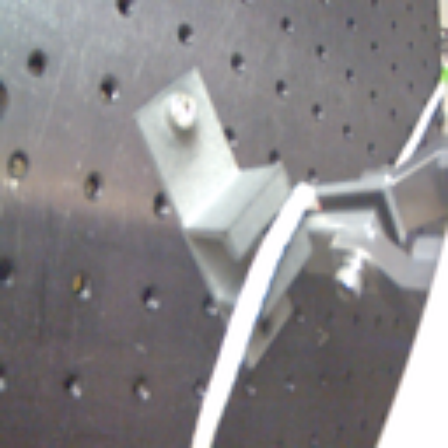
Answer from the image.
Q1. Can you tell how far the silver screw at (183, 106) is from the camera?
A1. 4.6 inches

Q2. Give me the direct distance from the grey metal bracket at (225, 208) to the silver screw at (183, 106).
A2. 1.1 inches

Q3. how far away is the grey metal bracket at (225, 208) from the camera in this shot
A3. 4.6 inches

